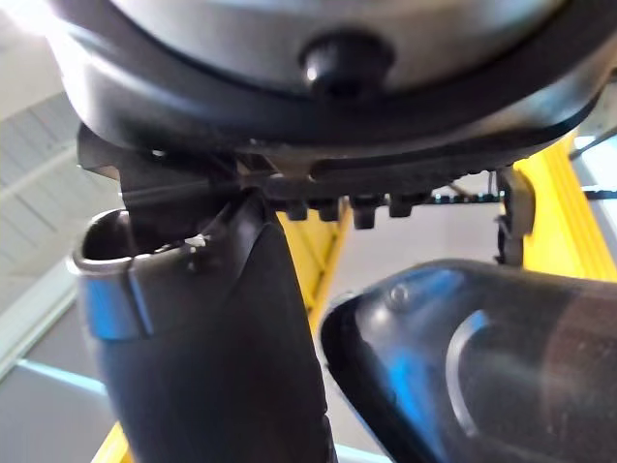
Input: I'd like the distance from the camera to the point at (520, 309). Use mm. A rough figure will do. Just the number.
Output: 70
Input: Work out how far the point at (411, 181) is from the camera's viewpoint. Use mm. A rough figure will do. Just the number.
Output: 77
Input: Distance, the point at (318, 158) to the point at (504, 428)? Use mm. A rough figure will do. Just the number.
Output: 74
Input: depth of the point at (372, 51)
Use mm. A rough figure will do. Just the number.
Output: 47
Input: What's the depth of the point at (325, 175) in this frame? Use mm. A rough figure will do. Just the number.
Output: 74
